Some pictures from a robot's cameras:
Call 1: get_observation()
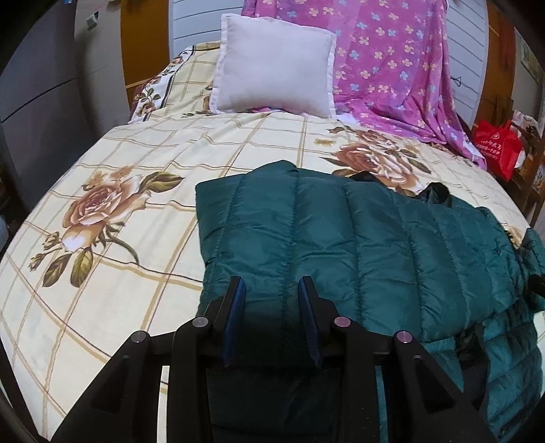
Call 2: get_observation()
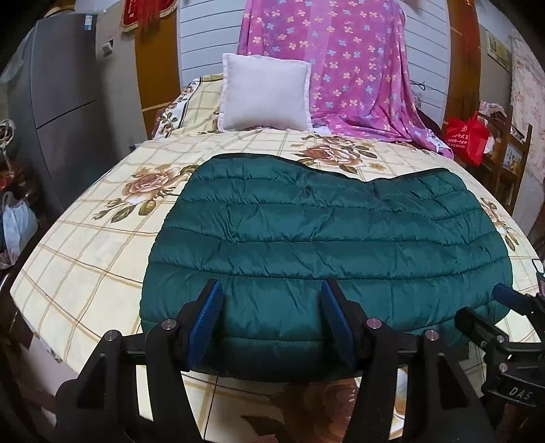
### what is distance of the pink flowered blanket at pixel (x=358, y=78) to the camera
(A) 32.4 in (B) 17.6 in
(A) 32.4 in

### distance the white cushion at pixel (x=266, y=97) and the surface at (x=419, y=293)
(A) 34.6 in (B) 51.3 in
(A) 34.6 in

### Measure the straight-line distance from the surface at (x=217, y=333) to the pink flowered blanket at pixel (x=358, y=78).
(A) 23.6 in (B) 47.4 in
(B) 47.4 in

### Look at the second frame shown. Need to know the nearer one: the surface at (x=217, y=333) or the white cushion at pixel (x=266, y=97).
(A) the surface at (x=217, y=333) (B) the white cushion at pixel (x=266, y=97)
(A) the surface at (x=217, y=333)

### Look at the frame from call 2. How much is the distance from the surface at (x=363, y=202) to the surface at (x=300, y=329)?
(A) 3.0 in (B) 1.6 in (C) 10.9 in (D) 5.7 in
(D) 5.7 in

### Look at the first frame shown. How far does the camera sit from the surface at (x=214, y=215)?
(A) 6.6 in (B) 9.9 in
(A) 6.6 in

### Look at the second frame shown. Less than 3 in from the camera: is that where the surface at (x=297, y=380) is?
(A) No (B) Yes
(A) No

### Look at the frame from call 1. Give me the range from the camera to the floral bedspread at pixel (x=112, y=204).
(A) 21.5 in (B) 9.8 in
(B) 9.8 in

